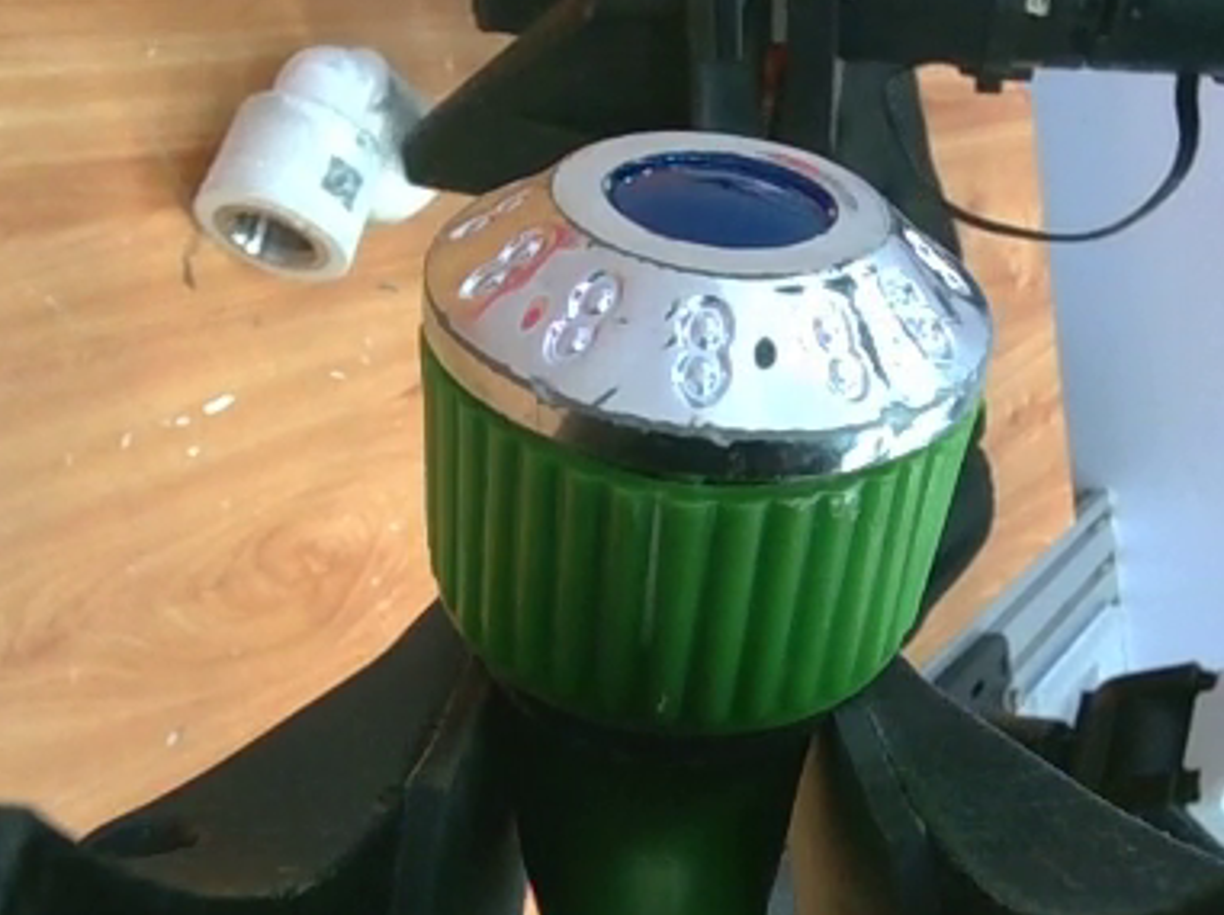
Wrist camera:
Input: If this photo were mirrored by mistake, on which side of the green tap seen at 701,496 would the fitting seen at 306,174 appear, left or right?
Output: Right
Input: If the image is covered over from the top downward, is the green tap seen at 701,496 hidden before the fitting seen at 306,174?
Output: No
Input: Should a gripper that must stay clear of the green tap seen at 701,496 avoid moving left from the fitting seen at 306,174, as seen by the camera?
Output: No
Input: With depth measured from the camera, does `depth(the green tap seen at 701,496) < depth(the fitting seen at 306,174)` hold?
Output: Yes
